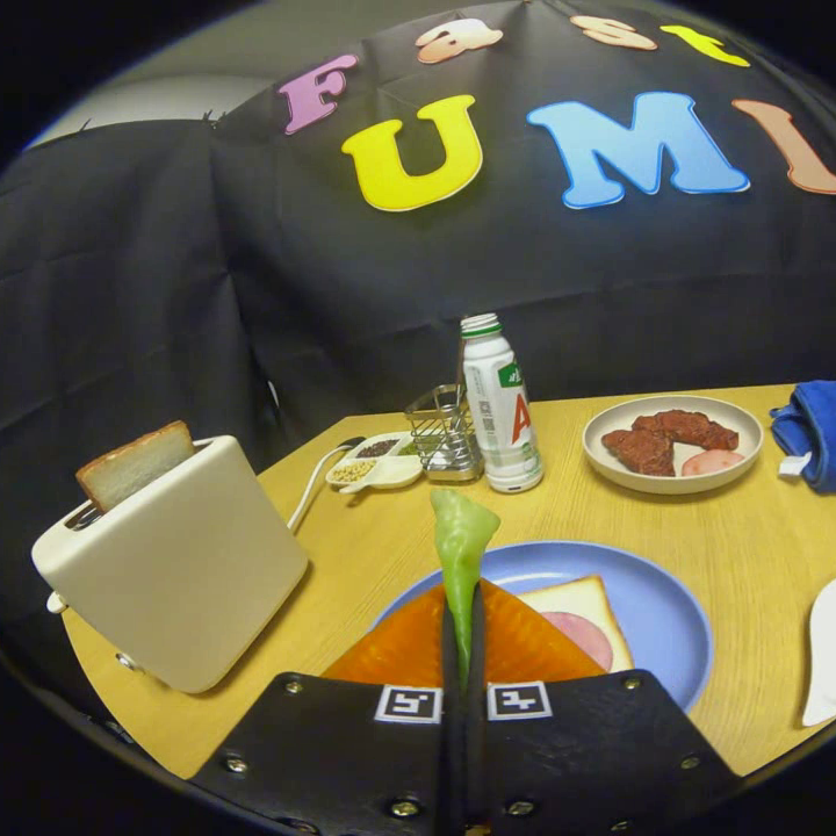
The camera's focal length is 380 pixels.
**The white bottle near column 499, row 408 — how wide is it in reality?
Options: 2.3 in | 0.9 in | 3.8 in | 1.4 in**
2.3 in

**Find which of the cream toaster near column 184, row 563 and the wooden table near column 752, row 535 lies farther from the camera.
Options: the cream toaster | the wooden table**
the wooden table

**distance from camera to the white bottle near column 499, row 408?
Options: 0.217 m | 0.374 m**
0.374 m

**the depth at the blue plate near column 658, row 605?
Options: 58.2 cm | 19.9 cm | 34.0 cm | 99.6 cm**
19.9 cm

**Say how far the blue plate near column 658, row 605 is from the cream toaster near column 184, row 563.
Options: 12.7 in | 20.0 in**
12.7 in

